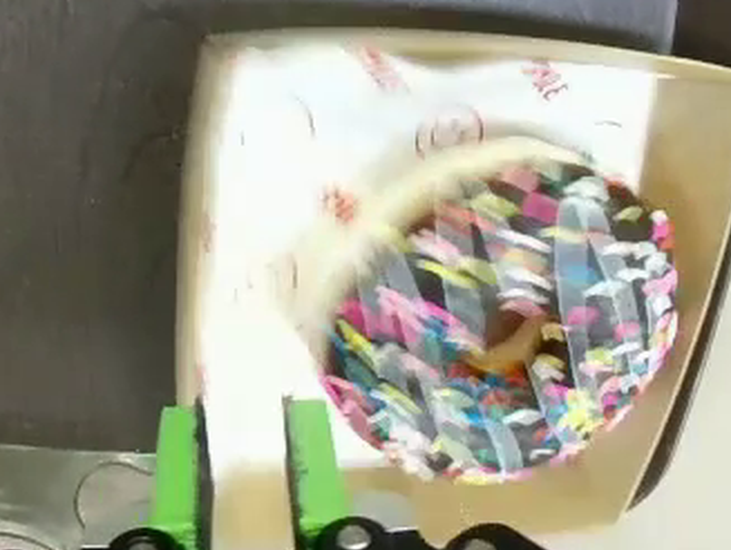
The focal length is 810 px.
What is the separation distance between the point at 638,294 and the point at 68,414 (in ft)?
0.56

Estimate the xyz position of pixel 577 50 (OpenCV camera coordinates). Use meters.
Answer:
(0.049, -0.050, 0.176)

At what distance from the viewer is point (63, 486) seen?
0.790 ft

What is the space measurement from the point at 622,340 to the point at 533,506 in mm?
67

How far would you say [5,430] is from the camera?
0.788ft

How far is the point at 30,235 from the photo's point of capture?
209 mm

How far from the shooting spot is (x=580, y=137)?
7.50 inches

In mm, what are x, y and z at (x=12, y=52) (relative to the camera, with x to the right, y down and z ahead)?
(-88, -55, 184)

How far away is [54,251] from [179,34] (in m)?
0.07

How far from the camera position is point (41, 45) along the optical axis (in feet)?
0.60

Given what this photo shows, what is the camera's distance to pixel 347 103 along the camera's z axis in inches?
7.12

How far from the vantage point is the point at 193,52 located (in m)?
0.19

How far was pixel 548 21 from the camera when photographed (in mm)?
199

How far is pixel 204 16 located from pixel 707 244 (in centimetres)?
14.2

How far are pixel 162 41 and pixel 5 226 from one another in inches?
2.70

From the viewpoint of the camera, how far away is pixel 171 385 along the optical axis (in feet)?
0.78

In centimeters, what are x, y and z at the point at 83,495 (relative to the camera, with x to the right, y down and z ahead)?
(-8.8, 7.2, 24.3)

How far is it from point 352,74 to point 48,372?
13.1cm
